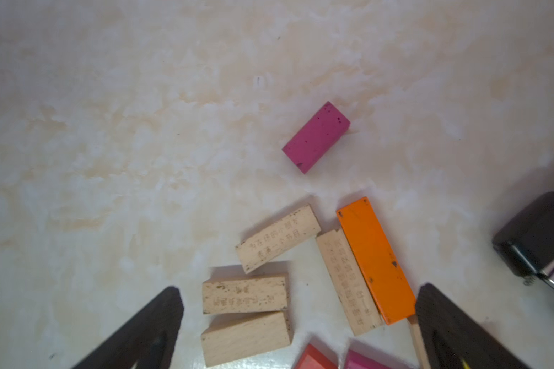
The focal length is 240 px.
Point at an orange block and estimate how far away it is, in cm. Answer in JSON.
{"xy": [375, 256], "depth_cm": 19.2}
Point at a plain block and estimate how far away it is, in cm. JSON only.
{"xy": [259, 293], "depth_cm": 20.3}
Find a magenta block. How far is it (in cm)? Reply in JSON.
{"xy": [327, 124], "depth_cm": 21.5}
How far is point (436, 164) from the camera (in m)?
0.209
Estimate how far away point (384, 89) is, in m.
0.227
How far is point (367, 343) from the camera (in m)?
0.196
